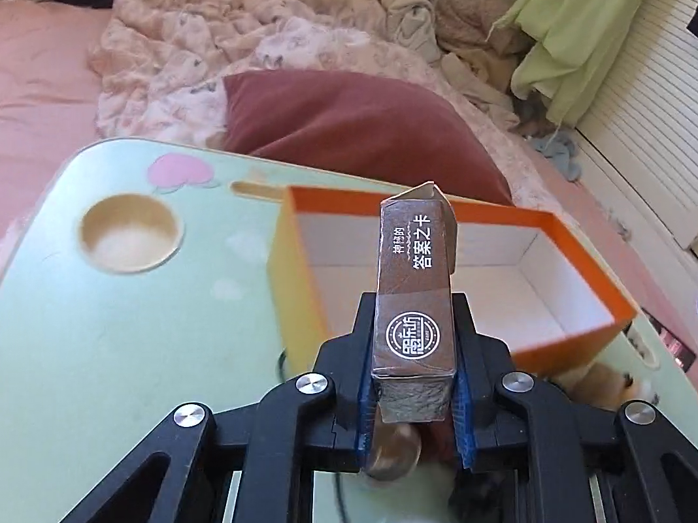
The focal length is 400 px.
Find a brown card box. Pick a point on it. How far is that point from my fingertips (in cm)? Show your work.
Where the fingertips would meet: pixel (407, 309), depth ~ 13.1 cm
Brown card box: pixel (415, 283), depth ~ 9.8 cm
Forward = object depth - fingertip depth = 9.8 - 13.1 = -3.3 cm
Right of the fingertips ~ 0.2 cm
Down from the fingertips ~ -1.5 cm
Distance = sqrt(forward**2 + right**2 + down**2) = sqrt((-3.3)**2 + 0.2**2 + (-1.5)**2) = 3.6 cm
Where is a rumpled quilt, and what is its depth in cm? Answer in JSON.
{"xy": [227, 33], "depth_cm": 73.8}
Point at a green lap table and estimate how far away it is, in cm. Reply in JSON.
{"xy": [104, 354], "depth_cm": 15.4}
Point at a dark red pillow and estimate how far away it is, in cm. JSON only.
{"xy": [358, 126], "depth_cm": 42.0}
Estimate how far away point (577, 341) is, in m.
0.220
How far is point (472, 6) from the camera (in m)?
1.163
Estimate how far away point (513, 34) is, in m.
1.129
